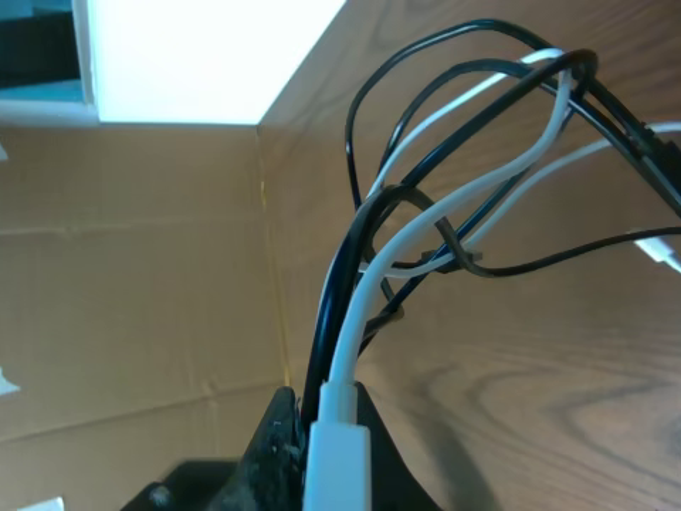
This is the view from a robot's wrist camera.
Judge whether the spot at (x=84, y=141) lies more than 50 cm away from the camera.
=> Yes.
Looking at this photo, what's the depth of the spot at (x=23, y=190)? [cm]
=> About 84.0 cm.
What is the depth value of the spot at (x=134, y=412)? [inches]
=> Looks like 34.3 in.
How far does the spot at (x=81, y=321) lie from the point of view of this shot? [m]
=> Its depth is about 0.854 m.
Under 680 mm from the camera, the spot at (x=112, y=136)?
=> No.
